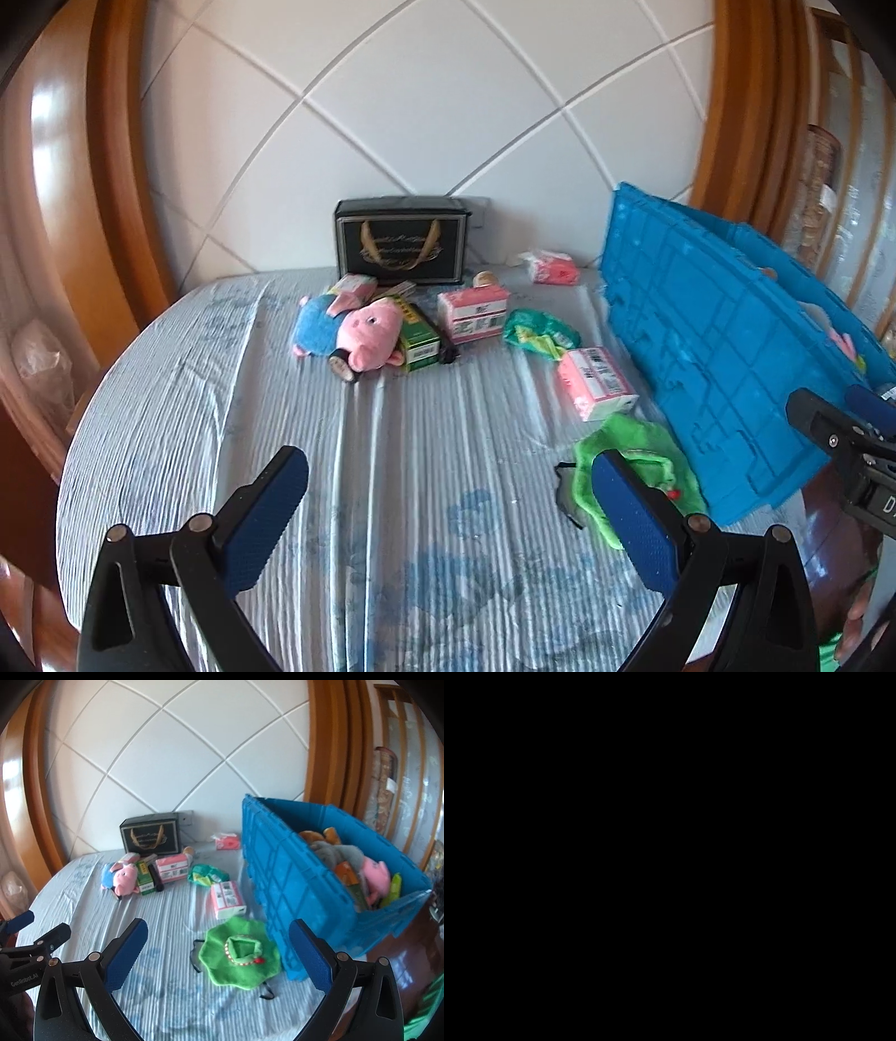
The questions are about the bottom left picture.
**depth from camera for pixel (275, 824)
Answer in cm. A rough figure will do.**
33

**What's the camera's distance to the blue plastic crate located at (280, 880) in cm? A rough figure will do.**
29

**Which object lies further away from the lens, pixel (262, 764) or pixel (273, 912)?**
pixel (262, 764)

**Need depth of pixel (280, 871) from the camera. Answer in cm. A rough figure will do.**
29

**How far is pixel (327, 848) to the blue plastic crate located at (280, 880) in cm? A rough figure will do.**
12

